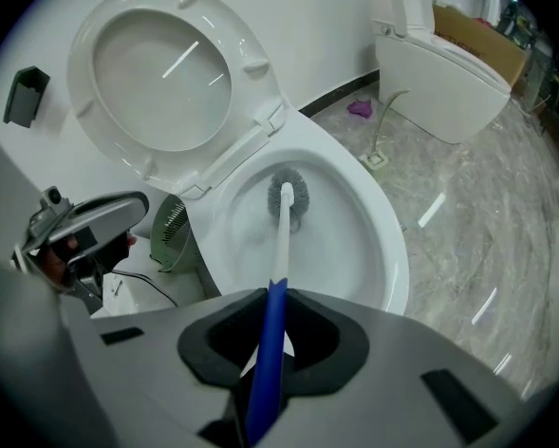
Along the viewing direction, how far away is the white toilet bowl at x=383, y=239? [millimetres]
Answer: 186 mm
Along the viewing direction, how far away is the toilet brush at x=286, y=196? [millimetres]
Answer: 243 mm
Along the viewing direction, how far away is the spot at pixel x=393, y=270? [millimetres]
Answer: 170 mm
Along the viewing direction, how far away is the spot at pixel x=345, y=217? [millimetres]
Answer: 319 mm
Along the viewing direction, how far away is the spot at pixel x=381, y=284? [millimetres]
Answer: 181 mm
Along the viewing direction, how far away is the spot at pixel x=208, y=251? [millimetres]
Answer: 289 mm
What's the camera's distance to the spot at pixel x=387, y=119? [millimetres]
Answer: 604 mm
